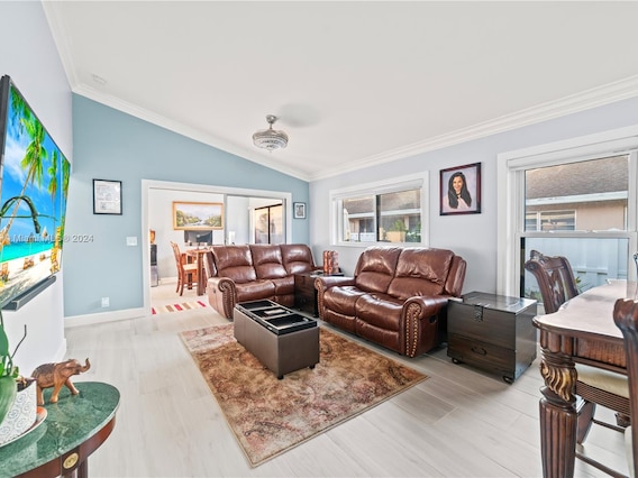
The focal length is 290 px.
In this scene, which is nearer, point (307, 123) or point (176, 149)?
point (307, 123)

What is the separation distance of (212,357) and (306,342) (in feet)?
3.27

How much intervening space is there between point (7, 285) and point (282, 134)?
278 centimetres

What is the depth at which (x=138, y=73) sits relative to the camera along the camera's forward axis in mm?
3145

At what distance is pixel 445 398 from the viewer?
2.11 meters

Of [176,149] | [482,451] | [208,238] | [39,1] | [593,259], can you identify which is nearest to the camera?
[482,451]

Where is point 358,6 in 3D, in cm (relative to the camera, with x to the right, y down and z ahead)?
(26, -154, 193)

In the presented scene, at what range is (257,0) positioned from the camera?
2.00m

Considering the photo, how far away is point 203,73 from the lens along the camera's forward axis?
9.62 ft

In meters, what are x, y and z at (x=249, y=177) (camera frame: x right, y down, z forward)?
(-1.28, -1.12, 5.30)

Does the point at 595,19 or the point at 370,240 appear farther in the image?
the point at 370,240

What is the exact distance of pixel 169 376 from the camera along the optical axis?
95.3 inches

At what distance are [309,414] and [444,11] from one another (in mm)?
2773

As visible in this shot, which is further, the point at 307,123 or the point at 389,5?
the point at 307,123

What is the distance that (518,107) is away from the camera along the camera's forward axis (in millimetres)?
2872

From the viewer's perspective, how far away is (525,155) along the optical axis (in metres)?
3.00

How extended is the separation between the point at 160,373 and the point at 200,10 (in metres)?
2.94

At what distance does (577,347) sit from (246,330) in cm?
244

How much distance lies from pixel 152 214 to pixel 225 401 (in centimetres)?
649

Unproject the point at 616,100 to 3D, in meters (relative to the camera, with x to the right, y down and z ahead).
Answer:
(2.43, -1.14, 2.48)

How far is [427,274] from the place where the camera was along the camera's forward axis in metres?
3.26

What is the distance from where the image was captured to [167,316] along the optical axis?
4192mm

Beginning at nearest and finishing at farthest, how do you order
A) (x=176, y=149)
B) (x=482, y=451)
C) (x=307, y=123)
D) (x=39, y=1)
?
1. (x=482, y=451)
2. (x=39, y=1)
3. (x=307, y=123)
4. (x=176, y=149)
